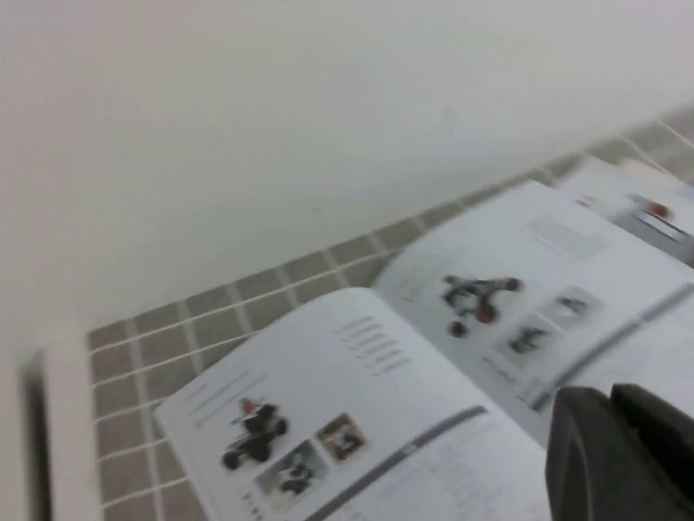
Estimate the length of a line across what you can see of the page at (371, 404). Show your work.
True span ≈ 26.2 cm
Edge pixels: (163, 404), (493, 404)
Span in the image = 493 - 163 = 330 px
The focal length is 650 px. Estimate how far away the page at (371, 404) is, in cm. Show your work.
Depth = focal length * true span / span in the image = 650 * 26.2 / 330 = 51.6 cm
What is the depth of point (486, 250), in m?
0.62
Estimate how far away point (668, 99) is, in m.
0.69
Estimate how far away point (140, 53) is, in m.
0.45
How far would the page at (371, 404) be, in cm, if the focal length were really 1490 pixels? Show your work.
Depth = focal length * true span / span in the image = 1490 * 26.2 / 330 = 118.3 cm
